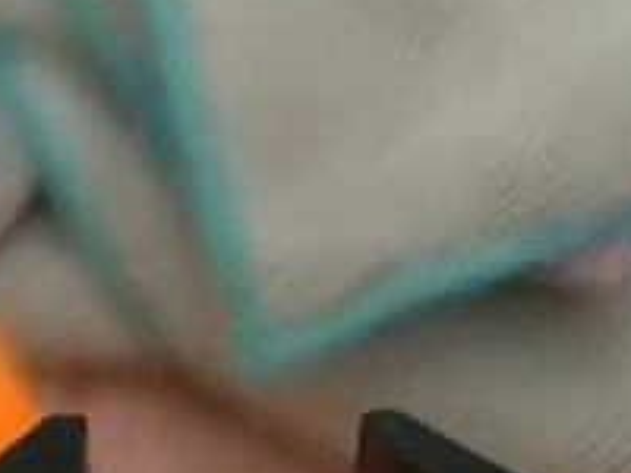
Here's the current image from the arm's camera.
The distance from the camera to pixel (266, 367) comes out to 13.5cm.
Pixel (93, 74) sits 16.5cm from the camera.
distance from pixel (64, 361) to pixel (93, 74) is roughly 4.8cm
The camera depth at pixel (405, 427) is 10.3cm.
The depth of pixel (421, 225) is 13.6cm.
Relative to the camera, pixel (563, 181) sits at a depth of 13.6cm.
From pixel (181, 260) to pixel (405, 427) it is 6.3cm.
The distance from the camera to pixel (64, 361) is 16.6cm.
